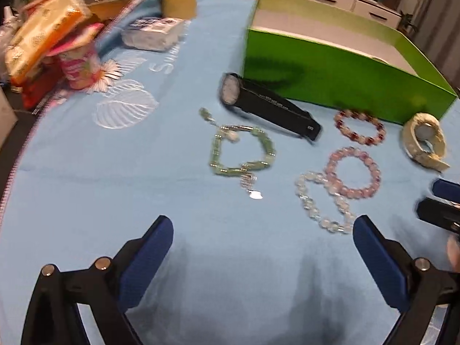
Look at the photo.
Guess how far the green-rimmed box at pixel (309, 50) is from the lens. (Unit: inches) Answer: about 7.6 in
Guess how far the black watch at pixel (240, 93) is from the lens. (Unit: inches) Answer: about 7.9 in
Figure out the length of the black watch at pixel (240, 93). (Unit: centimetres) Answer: about 10.6 cm
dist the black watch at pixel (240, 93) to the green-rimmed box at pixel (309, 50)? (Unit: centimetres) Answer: about 7.7 cm
